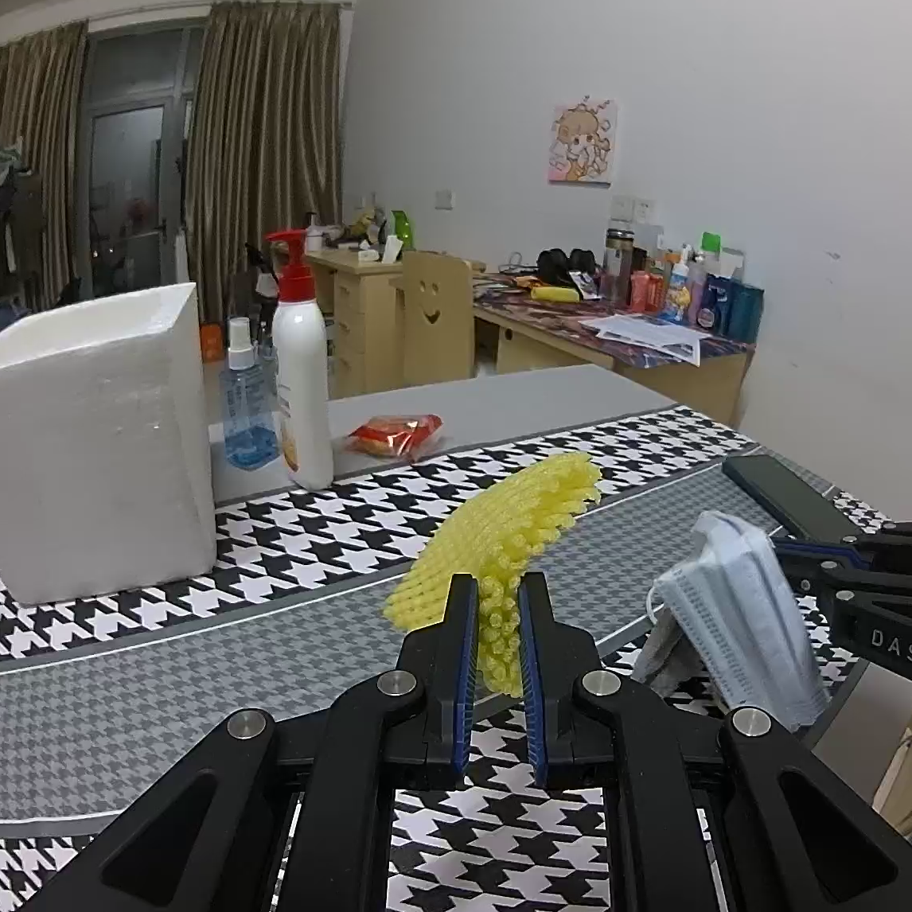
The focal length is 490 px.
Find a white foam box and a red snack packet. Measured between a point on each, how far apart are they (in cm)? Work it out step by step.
White foam box: at (74, 426), depth ≈ 18.8 cm
Red snack packet: at (383, 436), depth ≈ 42.3 cm
Gap in the image plane ≈ 12.5 cm
Depth gap = 42.3 - 18.8 = 23.5 cm
Straight-line distance = sqrt(gap in the image plane^2 + depth gap^2) = sqrt(12.5^2 + 23.5^2) = 26.6 cm
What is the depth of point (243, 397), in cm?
36.8
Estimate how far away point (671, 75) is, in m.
1.036
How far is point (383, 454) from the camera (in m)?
0.429
